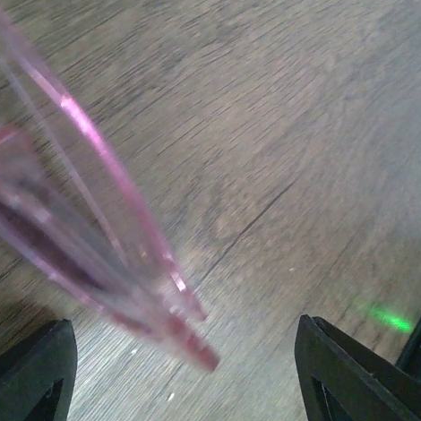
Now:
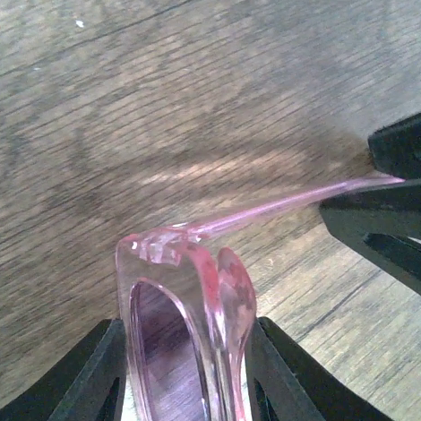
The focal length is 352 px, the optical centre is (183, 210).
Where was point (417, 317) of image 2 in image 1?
[155, 23]
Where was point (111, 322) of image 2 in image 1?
on the gripper
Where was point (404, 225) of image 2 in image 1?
moved
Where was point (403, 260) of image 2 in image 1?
moved
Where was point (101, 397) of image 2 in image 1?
on the gripper
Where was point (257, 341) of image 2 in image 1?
on the gripper
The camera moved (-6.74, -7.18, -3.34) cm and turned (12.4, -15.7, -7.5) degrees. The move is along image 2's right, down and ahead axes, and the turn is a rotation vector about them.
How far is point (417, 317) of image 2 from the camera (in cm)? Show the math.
Match in image 1: (155, 23)
Lens distortion: small
Corrected for the turn = (155, 23) rotated by (-12.4, 15.7, 7.5) degrees = (269, 113)
Disparity in y = 113 - 317 = -204 px
Pixels from centre = 113 - 210 = -97 px
Depth = (focal length * move down - pixels from centre * move ahead) / disparity = (352 * (-7.18) - (-97) * (-3.34)) / (-204) = (-2527.36 - 323.98) / (-204) = -2851.34 / (-204) = 14.0 cm
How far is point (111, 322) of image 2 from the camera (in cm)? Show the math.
Match in image 1: it moves with the camera, so can't triangulate
Estimated depth ≈ 8.9 cm
